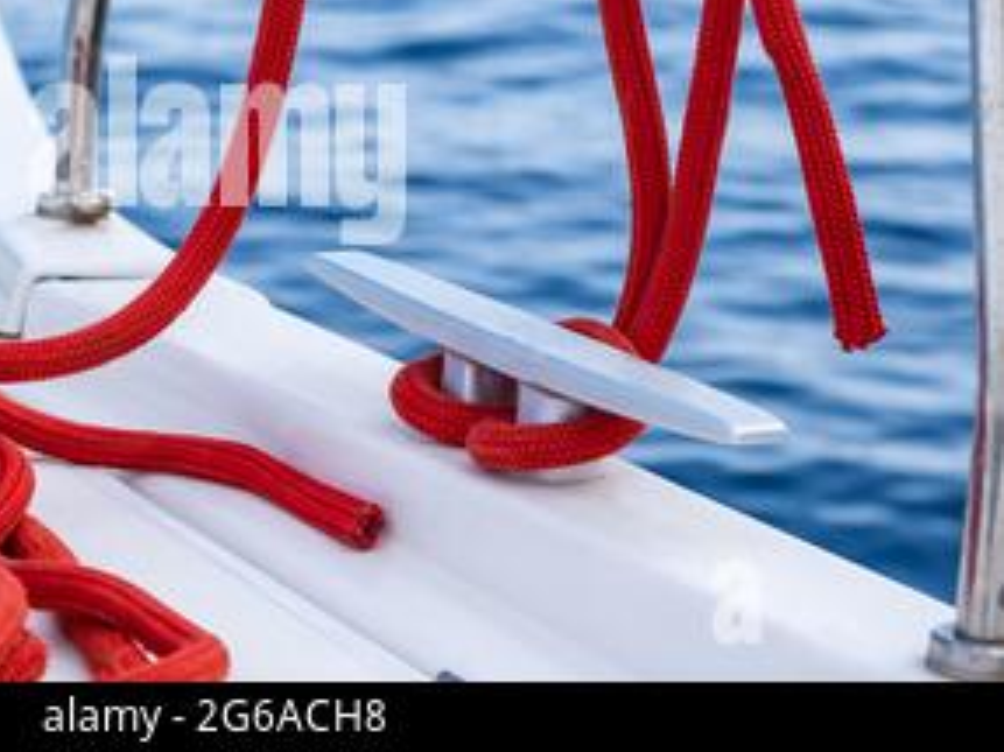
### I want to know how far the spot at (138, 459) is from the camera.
Around 211cm.

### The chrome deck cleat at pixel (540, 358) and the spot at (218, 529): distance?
Around 19cm.

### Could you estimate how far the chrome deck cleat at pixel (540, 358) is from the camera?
Close to 196cm.

